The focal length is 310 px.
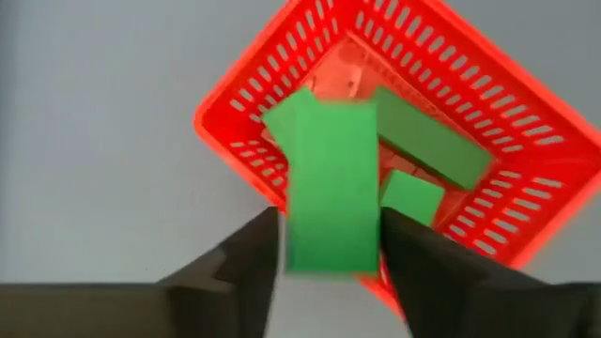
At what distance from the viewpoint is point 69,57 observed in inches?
8.00

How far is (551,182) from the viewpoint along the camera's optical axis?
0.140 meters

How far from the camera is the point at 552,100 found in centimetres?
12.5

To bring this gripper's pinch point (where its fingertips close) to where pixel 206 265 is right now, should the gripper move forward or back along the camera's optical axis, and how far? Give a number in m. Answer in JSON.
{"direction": "back", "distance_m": 0.044}

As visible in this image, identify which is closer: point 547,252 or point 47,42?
point 547,252

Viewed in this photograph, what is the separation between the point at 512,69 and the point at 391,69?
6.8 centimetres

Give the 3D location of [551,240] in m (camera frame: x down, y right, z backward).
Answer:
(0.041, 0.148, -0.178)

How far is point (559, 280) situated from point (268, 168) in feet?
0.602

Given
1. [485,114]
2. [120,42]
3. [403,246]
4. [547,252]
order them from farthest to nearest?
1. [120,42]
2. [547,252]
3. [485,114]
4. [403,246]

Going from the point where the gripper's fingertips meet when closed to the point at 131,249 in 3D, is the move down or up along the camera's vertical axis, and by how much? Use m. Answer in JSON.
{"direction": "down", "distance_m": 0.032}

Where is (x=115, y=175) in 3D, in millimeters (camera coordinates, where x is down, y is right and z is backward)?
(2, -125, -202)

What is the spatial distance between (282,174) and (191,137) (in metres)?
0.073

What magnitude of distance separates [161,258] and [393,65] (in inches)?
7.55

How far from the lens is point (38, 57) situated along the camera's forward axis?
205 millimetres

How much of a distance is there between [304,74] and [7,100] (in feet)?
0.673

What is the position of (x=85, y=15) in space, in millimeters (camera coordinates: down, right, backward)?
(-105, -146, -202)

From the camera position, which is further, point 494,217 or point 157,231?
point 157,231

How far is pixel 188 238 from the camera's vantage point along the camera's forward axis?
19.8 centimetres

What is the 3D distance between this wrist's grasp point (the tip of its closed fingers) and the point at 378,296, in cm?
5.0

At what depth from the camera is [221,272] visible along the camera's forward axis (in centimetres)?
6.3

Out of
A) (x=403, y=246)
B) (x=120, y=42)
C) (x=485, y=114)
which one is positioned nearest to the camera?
(x=403, y=246)

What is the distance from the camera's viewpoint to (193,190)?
19.8 cm

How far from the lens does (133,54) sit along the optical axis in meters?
0.199

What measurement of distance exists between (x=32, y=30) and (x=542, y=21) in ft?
1.070

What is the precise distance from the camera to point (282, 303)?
194 millimetres

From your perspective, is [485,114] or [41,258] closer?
[485,114]

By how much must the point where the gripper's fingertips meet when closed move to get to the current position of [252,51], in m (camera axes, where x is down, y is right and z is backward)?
(-0.073, -0.033, -0.026)
